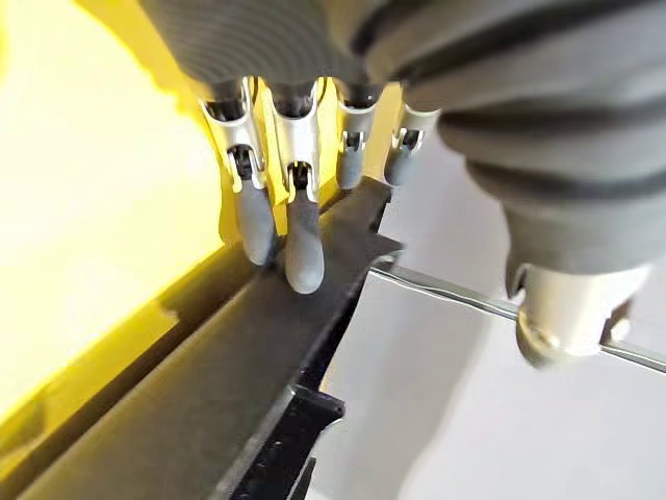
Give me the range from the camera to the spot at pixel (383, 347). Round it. ~0.73m
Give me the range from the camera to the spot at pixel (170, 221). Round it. ~0.07m
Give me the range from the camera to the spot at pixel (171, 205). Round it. ~0.07m
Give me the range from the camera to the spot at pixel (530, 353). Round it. ~0.07m
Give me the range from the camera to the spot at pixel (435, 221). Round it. ~0.62m
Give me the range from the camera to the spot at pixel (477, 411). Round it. ~0.72m
